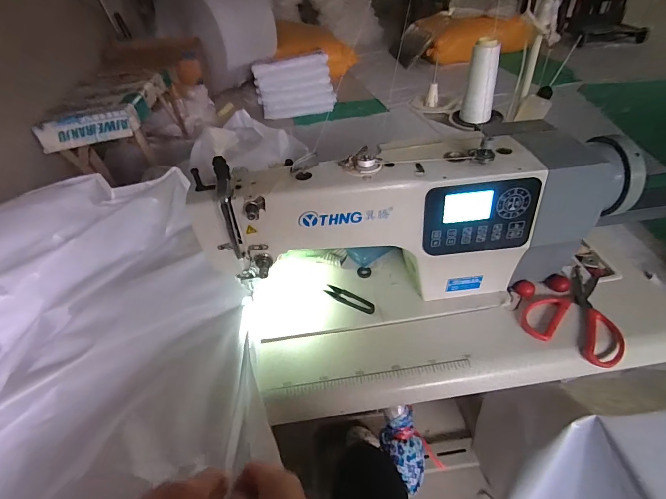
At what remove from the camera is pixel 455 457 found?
1.098 m

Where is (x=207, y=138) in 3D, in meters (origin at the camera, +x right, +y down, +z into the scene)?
(-0.535, -0.473, 1.585)

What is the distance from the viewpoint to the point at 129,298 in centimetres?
53.6

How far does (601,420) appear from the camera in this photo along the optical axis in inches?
27.04

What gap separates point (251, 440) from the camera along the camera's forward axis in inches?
18.25

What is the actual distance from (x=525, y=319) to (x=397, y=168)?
30.5cm

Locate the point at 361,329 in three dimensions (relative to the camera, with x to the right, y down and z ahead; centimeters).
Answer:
(4.4, 12.3, 57.1)

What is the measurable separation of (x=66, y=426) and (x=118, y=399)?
64mm

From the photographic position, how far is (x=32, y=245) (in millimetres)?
652

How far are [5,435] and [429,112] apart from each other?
99.3 centimetres

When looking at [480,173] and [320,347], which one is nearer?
[480,173]

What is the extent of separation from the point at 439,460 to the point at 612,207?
2.908 ft

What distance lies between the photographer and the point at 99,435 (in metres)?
0.440

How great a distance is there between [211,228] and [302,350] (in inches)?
8.75

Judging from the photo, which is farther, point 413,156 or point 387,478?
point 387,478

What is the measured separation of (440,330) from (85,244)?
588 millimetres

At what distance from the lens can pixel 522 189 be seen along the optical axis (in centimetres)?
47.8

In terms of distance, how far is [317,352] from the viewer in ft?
1.820

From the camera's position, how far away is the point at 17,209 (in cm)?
65.8

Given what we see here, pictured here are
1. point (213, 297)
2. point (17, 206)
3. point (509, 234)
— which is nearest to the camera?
point (509, 234)

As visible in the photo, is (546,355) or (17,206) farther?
(17,206)

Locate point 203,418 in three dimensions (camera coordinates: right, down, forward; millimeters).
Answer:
(-171, 223, 490)

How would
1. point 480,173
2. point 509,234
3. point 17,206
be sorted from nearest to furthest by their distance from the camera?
1. point 480,173
2. point 509,234
3. point 17,206
